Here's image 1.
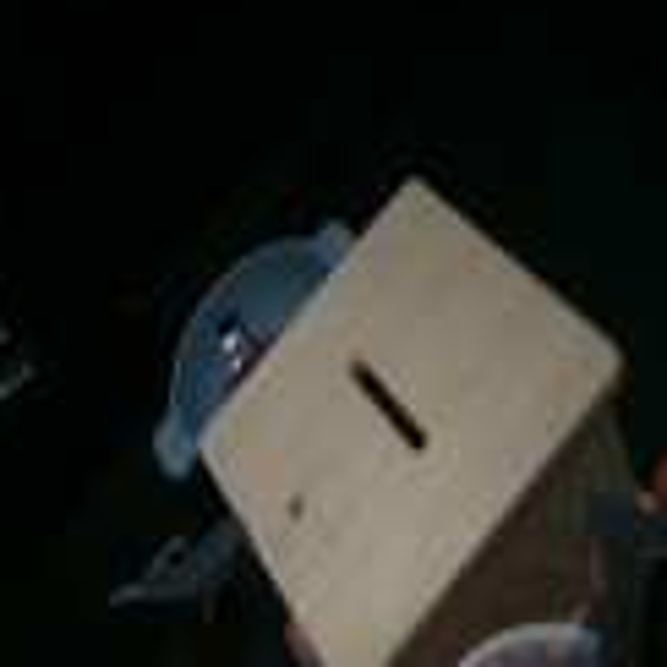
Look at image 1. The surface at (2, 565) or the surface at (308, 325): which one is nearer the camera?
the surface at (308, 325)
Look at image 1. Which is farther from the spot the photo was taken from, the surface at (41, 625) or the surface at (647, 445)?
the surface at (41, 625)
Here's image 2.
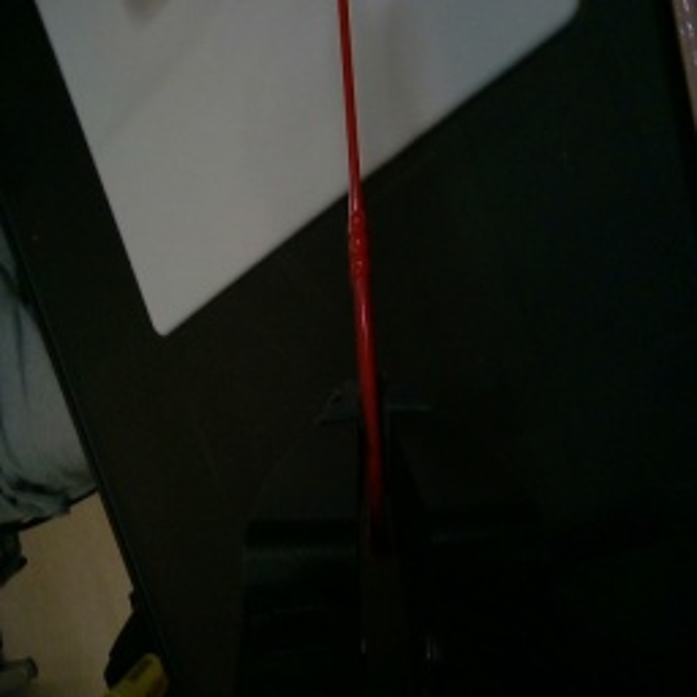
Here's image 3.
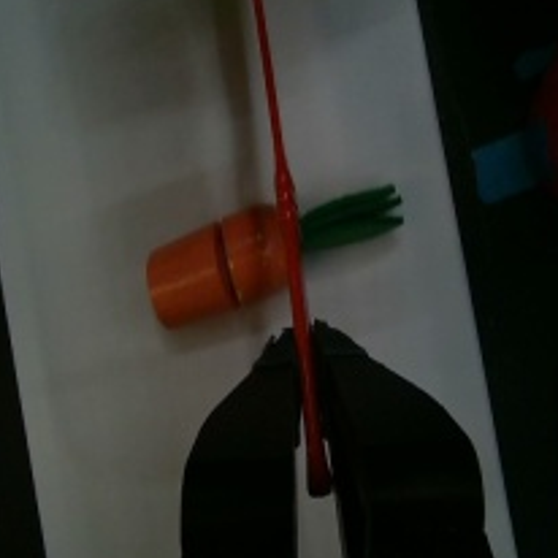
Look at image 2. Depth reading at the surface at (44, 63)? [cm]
28.4 centimetres
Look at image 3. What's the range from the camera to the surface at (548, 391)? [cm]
22.8 centimetres
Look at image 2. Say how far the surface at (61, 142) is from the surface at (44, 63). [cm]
3.8 centimetres
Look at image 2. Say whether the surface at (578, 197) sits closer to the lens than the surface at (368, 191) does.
yes
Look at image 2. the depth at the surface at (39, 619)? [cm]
139.5 centimetres
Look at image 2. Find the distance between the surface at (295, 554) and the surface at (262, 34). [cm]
21.8 centimetres
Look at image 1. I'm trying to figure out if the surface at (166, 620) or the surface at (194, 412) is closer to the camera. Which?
the surface at (166, 620)
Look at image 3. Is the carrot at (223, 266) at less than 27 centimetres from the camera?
yes
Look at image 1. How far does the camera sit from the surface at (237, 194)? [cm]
69.0 centimetres
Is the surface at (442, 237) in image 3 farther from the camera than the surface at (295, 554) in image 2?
yes
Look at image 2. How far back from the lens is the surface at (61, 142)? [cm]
29.0 centimetres
